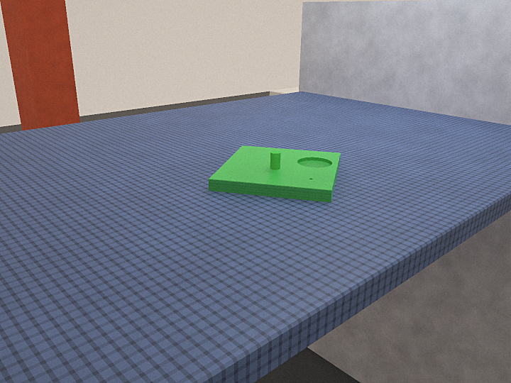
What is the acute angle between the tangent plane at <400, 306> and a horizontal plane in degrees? 90
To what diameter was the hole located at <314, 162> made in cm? 4.7
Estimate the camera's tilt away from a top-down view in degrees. 69
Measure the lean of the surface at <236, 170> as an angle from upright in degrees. 90
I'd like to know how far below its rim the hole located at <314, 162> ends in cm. 0.5
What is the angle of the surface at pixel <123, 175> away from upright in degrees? 90
